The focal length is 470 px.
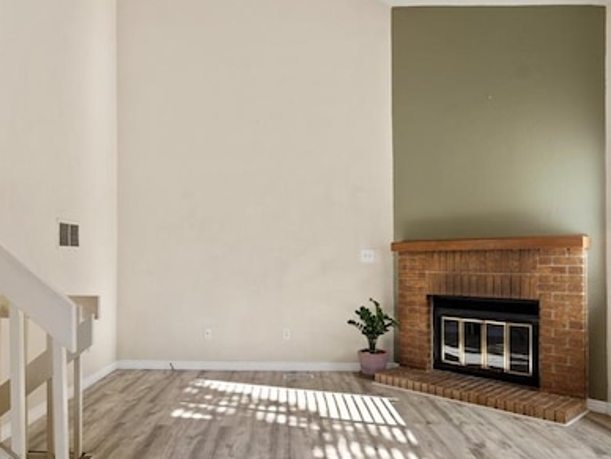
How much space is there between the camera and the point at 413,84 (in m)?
5.01

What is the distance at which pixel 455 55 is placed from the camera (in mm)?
4839

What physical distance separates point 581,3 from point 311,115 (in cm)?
256

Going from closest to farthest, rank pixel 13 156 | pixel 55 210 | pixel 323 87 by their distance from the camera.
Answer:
pixel 13 156 < pixel 55 210 < pixel 323 87

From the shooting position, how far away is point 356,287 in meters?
5.00

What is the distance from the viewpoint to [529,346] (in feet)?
13.5

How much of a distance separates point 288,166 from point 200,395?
2529 millimetres

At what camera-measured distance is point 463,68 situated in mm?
4805

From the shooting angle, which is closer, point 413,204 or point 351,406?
point 351,406

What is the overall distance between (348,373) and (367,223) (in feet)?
5.24

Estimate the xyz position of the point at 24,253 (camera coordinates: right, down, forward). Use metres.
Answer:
(-1.93, 0.17, 3.10)

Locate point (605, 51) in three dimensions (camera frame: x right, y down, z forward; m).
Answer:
(2.50, -1.47, 4.19)

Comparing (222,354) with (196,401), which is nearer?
(196,401)

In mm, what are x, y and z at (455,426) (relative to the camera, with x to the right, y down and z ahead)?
(1069, 1414, 3295)

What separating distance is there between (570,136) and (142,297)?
4.43 meters

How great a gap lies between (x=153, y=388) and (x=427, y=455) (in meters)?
2.50

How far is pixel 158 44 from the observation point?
5.16 meters

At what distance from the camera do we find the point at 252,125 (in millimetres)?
5127

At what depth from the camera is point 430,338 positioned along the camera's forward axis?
184 inches

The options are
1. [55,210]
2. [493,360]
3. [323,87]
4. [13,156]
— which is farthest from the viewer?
[323,87]

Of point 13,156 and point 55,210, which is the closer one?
point 13,156

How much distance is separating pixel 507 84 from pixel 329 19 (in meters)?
1.96

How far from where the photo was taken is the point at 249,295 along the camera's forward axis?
498 cm
